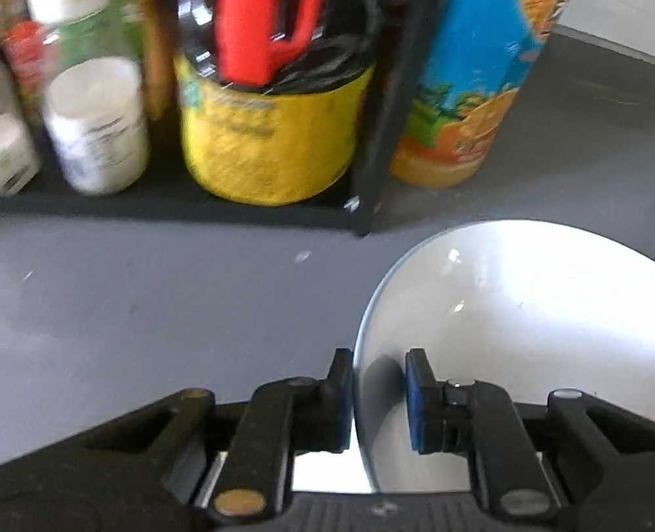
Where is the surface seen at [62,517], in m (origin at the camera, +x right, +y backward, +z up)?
(-0.038, -0.054, -0.035)

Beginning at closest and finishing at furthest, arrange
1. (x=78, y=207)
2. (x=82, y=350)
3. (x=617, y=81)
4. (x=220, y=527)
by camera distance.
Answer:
1. (x=220, y=527)
2. (x=82, y=350)
3. (x=78, y=207)
4. (x=617, y=81)

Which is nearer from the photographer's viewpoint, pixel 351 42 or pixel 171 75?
pixel 351 42

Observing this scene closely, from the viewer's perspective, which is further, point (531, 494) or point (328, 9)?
point (328, 9)

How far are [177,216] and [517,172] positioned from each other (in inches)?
9.16

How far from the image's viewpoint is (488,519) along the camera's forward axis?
5.5cm

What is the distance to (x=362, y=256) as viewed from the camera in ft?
0.91

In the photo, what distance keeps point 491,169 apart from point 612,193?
11.0cm

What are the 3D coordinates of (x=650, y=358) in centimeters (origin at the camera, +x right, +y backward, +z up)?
(13.8, -17.5, -4.2)

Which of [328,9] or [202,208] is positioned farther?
[202,208]

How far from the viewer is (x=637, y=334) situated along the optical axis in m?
0.18

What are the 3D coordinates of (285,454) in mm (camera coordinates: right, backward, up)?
(-7, -76, -31)

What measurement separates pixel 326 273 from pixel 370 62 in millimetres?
116

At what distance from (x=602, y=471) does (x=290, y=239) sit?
228 mm

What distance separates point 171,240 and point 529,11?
21.9 centimetres

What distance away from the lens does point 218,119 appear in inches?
8.22

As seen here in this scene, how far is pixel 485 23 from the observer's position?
0.638 feet

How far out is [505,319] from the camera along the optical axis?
0.617ft

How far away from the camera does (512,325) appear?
0.616ft

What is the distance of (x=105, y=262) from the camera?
0.826 feet

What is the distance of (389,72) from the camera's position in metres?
0.19

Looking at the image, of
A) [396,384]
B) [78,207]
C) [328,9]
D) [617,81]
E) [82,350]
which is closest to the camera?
[396,384]

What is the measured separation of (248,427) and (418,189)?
24.6cm
